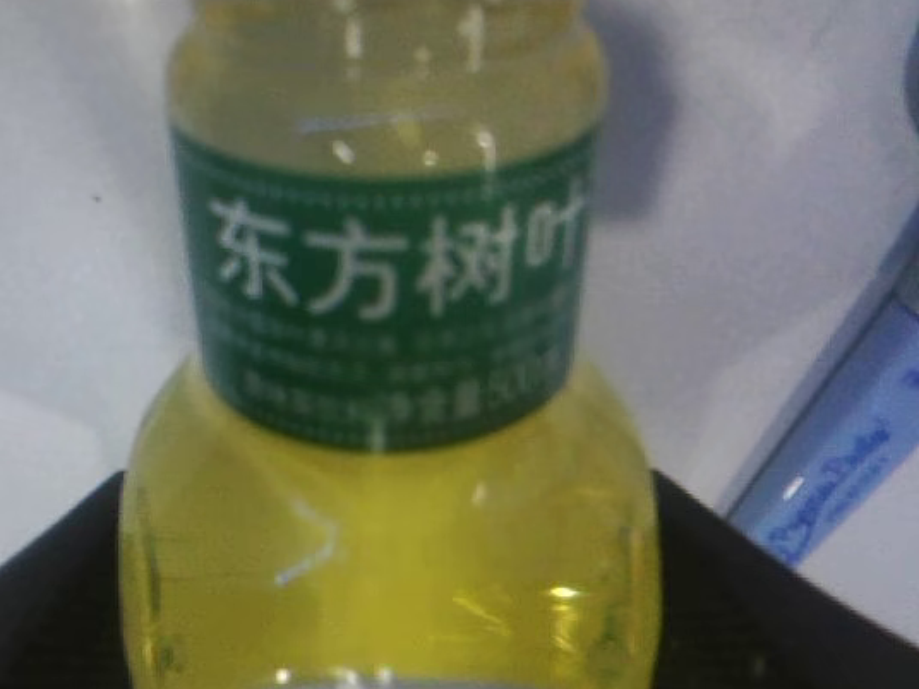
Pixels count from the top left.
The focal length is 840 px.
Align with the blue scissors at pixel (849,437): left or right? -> Right
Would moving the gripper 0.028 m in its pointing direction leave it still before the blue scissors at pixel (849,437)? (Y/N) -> N
